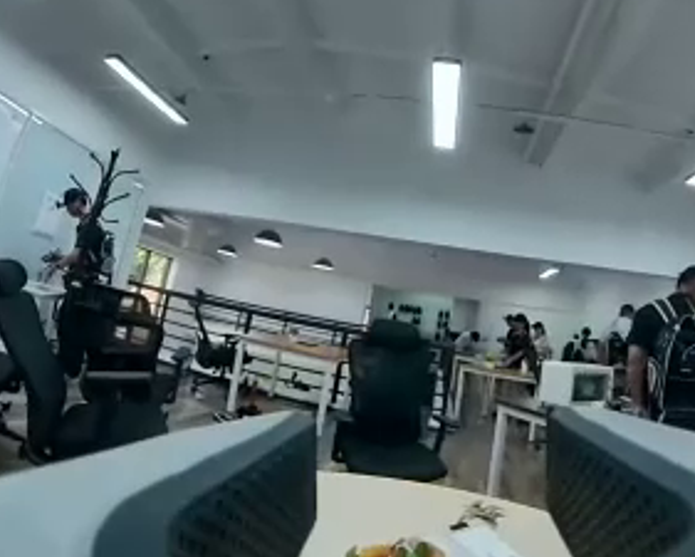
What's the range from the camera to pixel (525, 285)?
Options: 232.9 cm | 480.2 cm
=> 480.2 cm
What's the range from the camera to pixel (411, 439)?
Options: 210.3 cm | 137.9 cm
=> 210.3 cm
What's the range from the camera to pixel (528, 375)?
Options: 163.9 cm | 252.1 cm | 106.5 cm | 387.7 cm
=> 387.7 cm
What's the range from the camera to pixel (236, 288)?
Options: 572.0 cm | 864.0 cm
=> 572.0 cm
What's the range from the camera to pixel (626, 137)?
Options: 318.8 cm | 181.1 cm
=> 318.8 cm
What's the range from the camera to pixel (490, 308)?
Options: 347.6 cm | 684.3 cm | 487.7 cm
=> 487.7 cm
